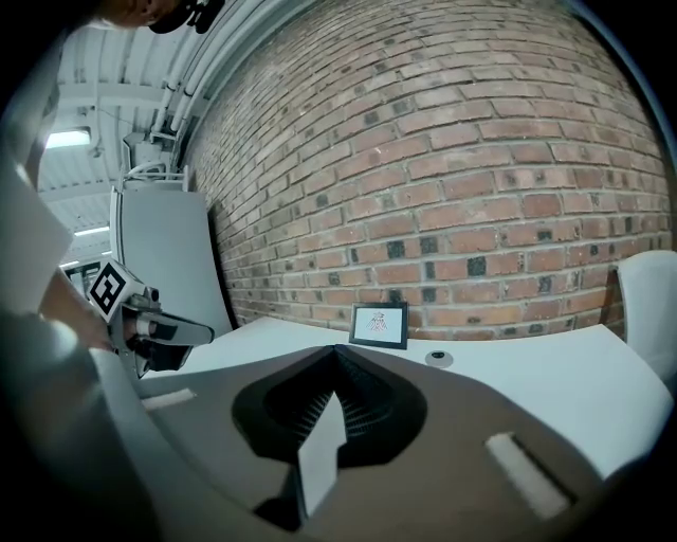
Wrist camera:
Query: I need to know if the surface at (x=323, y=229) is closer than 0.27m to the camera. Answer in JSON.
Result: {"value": false}
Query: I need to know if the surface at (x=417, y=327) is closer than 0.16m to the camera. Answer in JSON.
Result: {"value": false}
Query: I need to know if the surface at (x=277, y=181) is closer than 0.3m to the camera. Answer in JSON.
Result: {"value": false}
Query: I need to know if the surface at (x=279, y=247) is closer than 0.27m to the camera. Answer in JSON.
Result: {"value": false}
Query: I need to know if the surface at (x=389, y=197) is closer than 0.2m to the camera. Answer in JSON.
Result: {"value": false}
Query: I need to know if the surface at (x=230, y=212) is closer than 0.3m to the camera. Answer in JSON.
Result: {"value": false}
